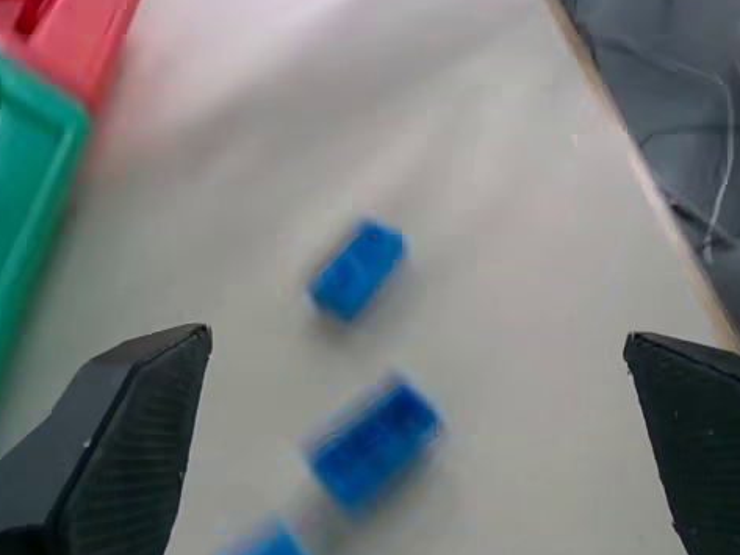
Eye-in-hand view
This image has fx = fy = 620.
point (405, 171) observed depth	236 millimetres.
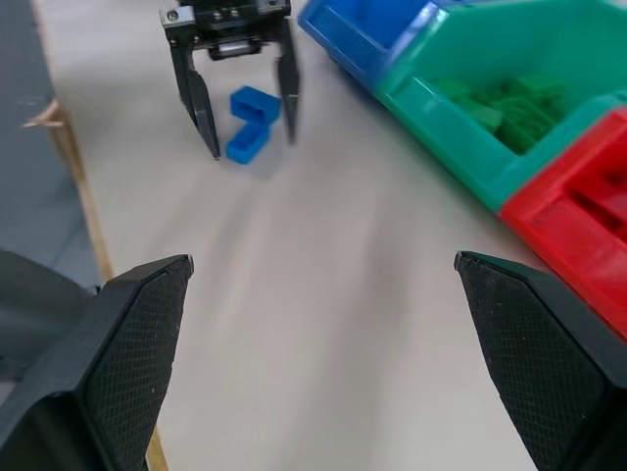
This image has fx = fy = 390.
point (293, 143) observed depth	274 millimetres.
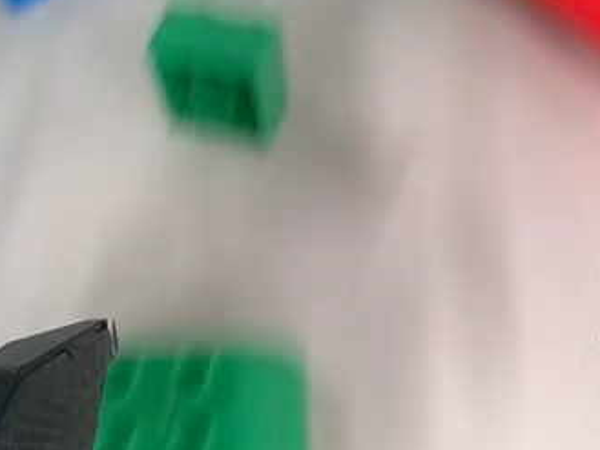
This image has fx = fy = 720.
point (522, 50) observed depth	230 millimetres.
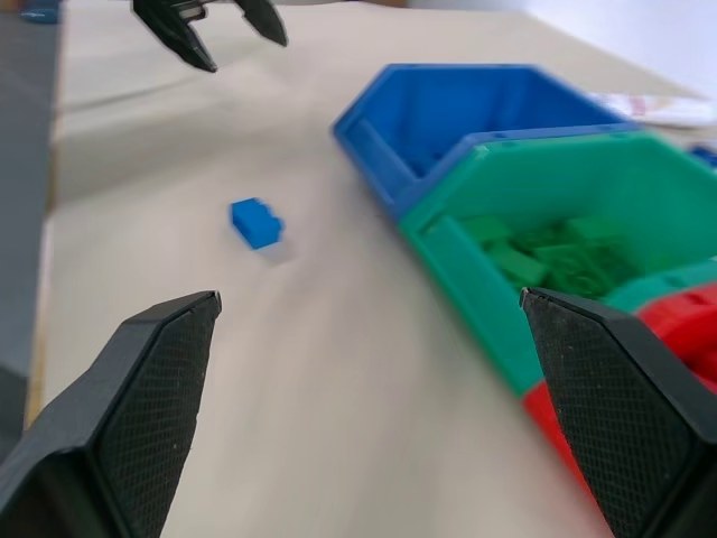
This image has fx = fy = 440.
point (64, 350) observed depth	212 millimetres.
